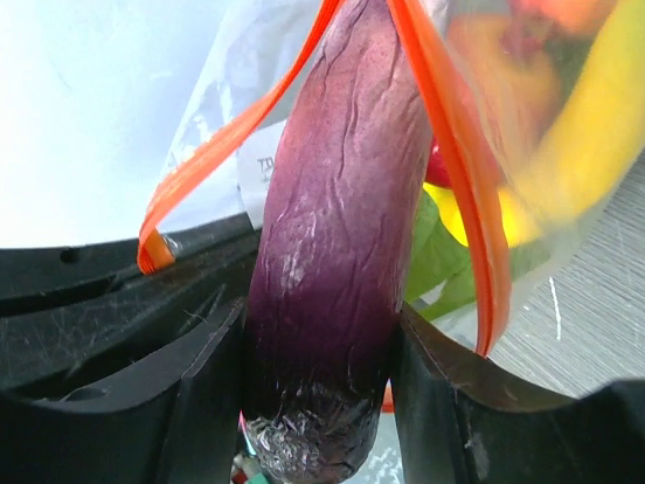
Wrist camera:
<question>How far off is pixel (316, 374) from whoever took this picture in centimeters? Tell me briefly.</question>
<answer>The picture puts pixel (316, 374) at a depth of 11.5 cm.</answer>
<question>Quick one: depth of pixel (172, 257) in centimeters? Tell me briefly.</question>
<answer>The camera sees pixel (172, 257) at a depth of 15.6 cm.</answer>
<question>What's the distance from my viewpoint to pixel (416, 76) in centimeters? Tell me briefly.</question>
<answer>Measured from the camera, pixel (416, 76) is 10.5 cm away.</answer>
